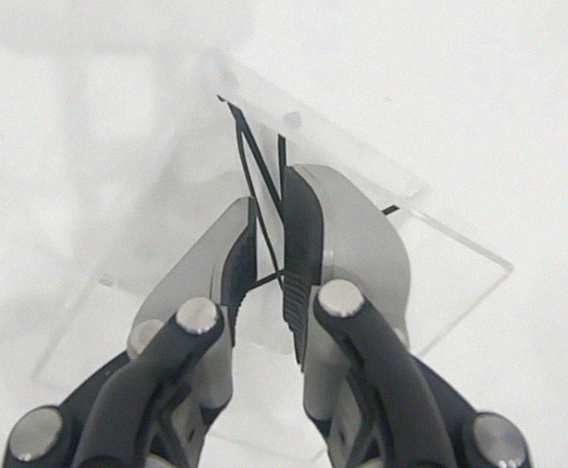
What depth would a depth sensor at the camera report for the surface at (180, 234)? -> Roughly 6.0 in.
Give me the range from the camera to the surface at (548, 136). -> Its depth is about 5.9 in.
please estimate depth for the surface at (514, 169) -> Looks like 6.2 in.
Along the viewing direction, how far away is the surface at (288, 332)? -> Roughly 7.3 in.
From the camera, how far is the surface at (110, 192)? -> About 5.5 in from the camera.
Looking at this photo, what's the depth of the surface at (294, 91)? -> The depth is 5.1 in.
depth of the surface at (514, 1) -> The depth is 4.9 in.
